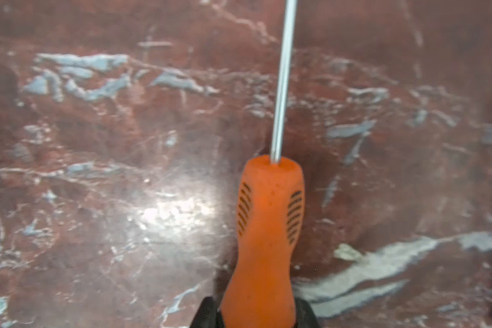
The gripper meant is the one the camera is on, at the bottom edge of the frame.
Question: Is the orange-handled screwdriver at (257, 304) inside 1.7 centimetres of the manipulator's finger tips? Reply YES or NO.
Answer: NO

